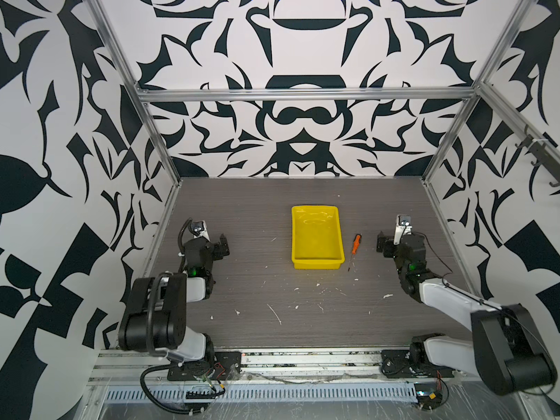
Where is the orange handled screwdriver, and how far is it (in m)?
(357, 240), 1.001 m
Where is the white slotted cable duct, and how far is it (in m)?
(126, 393), 0.716 m
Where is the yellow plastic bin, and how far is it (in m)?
(316, 236), 1.045 m
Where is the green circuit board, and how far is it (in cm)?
(429, 394), 71.7 cm
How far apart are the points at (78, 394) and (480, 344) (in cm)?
97.5
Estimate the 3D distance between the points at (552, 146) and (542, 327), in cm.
47.6
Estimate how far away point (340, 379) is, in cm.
73.2
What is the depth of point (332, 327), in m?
0.824
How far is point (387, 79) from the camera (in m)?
0.935
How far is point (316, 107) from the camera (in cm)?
101.6
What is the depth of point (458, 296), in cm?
54.2
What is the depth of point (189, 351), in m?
0.585
